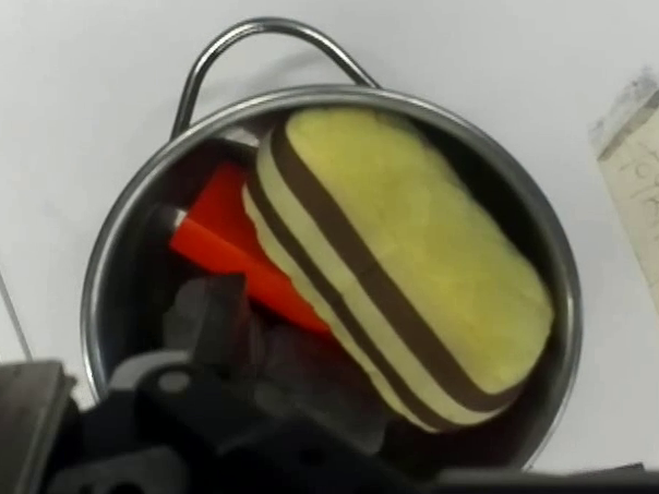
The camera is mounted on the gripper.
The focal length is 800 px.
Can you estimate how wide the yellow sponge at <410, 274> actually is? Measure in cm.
4.8 centimeters

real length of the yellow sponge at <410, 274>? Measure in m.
0.084 meters

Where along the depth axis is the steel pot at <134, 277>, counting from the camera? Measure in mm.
216 millimeters

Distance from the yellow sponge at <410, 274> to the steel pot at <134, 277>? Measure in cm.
7.9 centimeters

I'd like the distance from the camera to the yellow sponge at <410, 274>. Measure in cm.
18.2 centimeters

